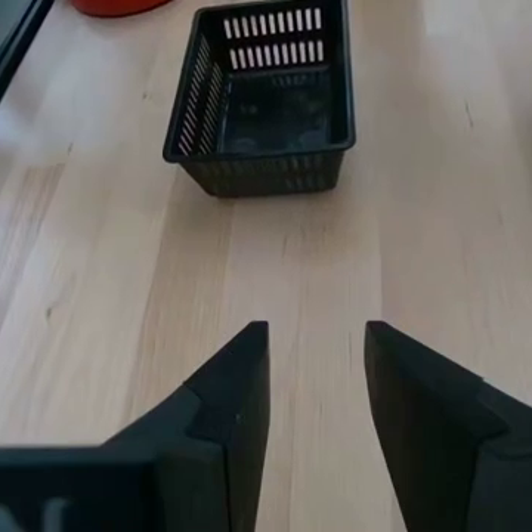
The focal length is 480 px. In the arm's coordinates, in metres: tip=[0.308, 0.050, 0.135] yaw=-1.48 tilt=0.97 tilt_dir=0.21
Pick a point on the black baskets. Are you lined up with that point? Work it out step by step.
Black baskets: pixel (262, 96)
Spot straight below the gripper: (356, 472)
Error right in the image ≈ -0.050 m
Error up in the image ≈ 0.265 m
Image right, in the arm's axes = (cos(yaw), sin(yaw)) = (cos(-1.48), sin(-1.48)) = (0.091, -0.996)
Image up, in the arm's axes = (-sin(yaw), cos(yaw)) = (0.996, 0.091)
Move = error right · image right + error up · image up = -0.050 · (0.091, -0.996) + 0.265 · (0.996, 0.091) = (0.259, 0.074) m
New position = tip + move = (0.308, 0.050) + (0.259, 0.074) = (0.567, 0.124) m
Distance to move = √(0.259² + 0.074²) = 0.269 m
Lined up (within 0.02 m)? 0.269 ≥ 0.02, so no
